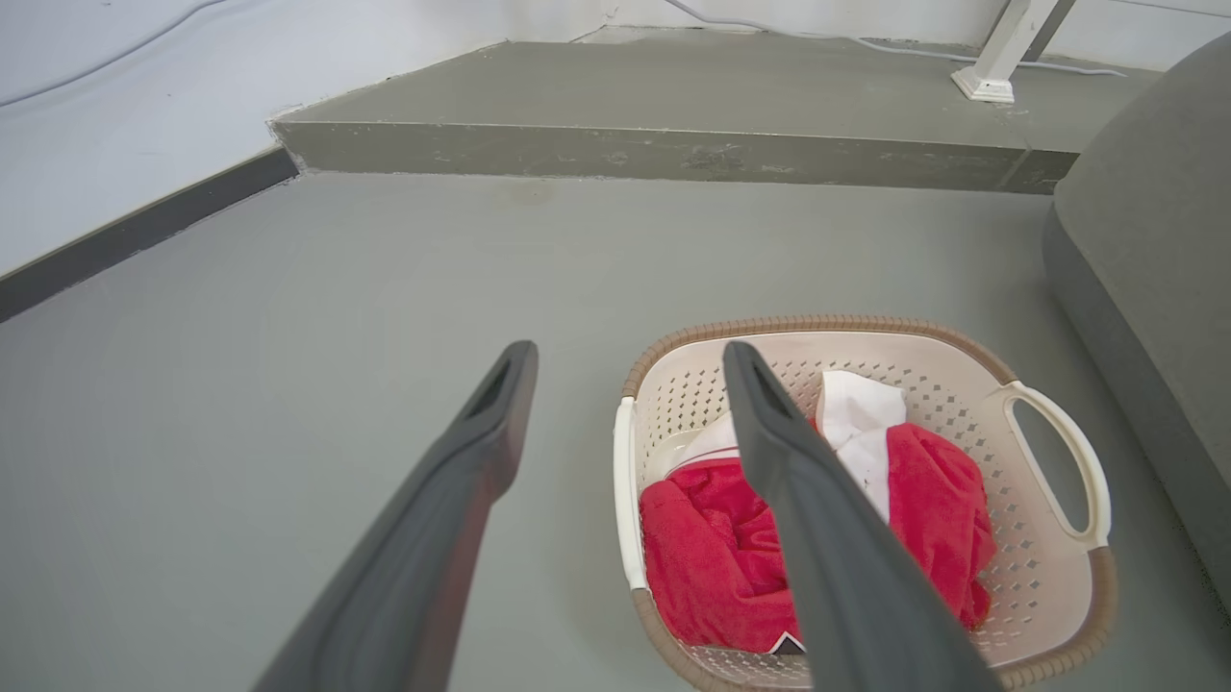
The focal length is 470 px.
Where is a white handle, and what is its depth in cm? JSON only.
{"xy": [1092, 536], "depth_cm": 26.0}
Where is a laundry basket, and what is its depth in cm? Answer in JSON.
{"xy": [1049, 578], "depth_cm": 27.4}
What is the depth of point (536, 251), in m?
0.574
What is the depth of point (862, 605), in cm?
5.7
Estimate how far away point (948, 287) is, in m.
0.550
